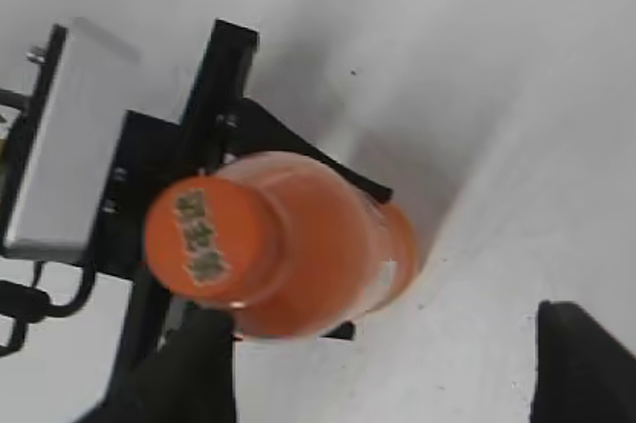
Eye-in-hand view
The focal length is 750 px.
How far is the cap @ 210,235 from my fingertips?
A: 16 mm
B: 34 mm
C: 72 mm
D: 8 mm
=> C
